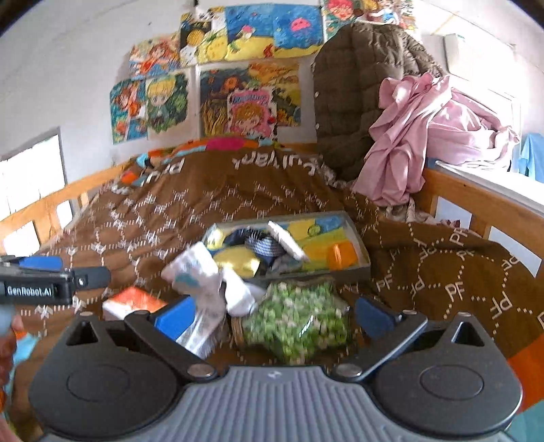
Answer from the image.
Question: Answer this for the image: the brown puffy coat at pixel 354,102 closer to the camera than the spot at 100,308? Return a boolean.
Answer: false

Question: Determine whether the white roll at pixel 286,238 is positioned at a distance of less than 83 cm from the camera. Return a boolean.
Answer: true

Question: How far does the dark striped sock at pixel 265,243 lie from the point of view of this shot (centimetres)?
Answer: Around 42.8 cm.

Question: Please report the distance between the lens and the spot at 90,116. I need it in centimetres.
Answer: 110.5 cm, roughly.

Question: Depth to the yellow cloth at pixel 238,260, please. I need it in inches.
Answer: Depth: 16.7 in.

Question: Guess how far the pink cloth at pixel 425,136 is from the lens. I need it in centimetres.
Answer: Somewhere near 50.0 cm.

